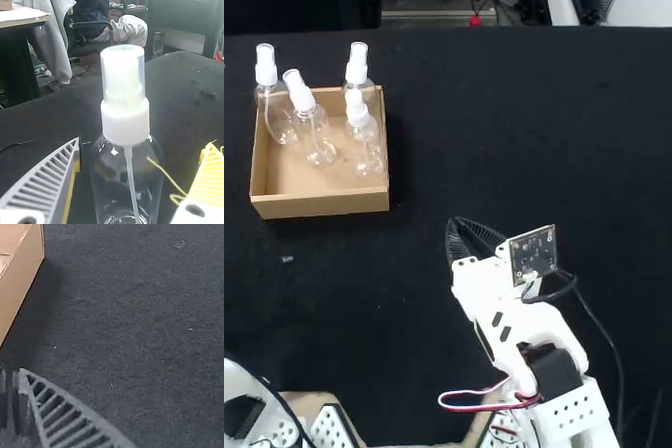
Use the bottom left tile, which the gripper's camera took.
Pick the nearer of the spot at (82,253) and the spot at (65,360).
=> the spot at (65,360)
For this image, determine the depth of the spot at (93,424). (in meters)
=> 0.108 metres
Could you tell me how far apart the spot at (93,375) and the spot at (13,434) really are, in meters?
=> 0.062 metres
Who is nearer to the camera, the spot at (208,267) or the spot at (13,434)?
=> the spot at (13,434)
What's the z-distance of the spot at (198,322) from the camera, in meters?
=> 0.288 metres
